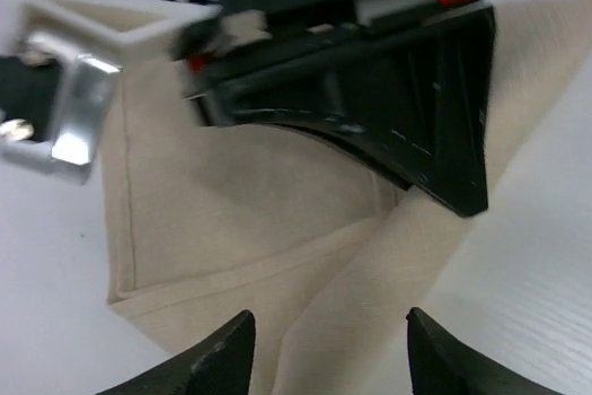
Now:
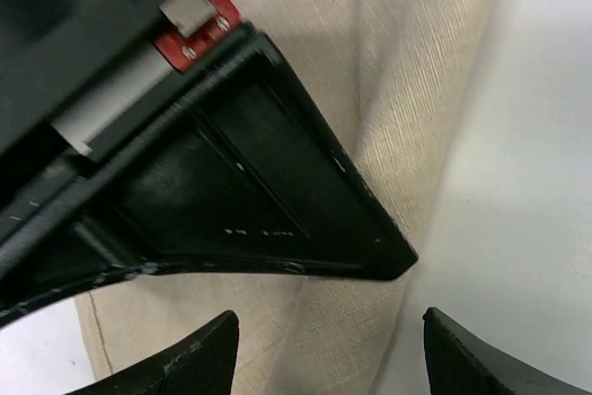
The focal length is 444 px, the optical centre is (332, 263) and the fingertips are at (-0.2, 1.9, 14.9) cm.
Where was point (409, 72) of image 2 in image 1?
[528, 77]
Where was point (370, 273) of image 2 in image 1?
[456, 206]
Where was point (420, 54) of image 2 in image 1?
[537, 69]
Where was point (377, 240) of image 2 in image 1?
[473, 183]
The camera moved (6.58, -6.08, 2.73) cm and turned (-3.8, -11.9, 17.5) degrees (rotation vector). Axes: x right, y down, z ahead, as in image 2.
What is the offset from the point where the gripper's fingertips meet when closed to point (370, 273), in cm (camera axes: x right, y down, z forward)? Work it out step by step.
Match in image 1: (456, 206)
Lens distortion: small
With the camera's turn undone = (456, 206) rotated by (3.8, 11.9, -17.5) degrees = (533, 117)
Shift in x = 533 - 370 = 163 px
Pixels from centre = 533 - 332 = 201 px
Depth = (focal length * move right - pixels from centre * move ahead) / shift = (444 * 6.58 - 201 * 2.73) / 163 = (2921.52 - 548.73) / 163 = 2372.79 / 163 = 14.6 cm
Right of the camera = (x - centre x) * depth / focal length = (370 - 332) * 14.6 / 444 = 1.2 cm
Down from the camera = (y - centre y) * depth / focal length = (273 - 263) * 14.6 / 444 = 0.3 cm
Offset = (right, down, depth) - fingertips = (1.2, 0.3, 14.6) - (-0.2, 1.9, 14.9) = (1.4, -1.6, -0.3) cm
Between the fingers? maybe
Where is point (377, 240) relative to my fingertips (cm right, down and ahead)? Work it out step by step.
Match in image 1: (473, 183)
Lens distortion: small
With the camera's turn undone = (473, 183) rotated by (3.8, 11.9, -17.5) degrees = (545, 86)
Shift in x = 545 - 377 = 168 px
Pixels from centre = 545 - 332 = 213 px
Depth = (focal length * move right - pixels from centre * move ahead) / shift = (444 * 6.58 - 213 * 2.73) / 168 = (2921.52 - 581.49) / 168 = 2340.03 / 168 = 13.9 cm
Right of the camera = (x - centre x) * depth / focal length = (377 - 332) * 13.9 / 444 = 1.4 cm
Down from the camera = (y - centre y) * depth / focal length = (240 - 263) * 13.9 / 444 = -0.7 cm
Offset = (right, down, depth) - fingertips = (1.4, -0.7, 13.9) - (-0.2, 1.9, 14.9) = (1.6, -2.6, -1.0) cm
Between the fingers? no
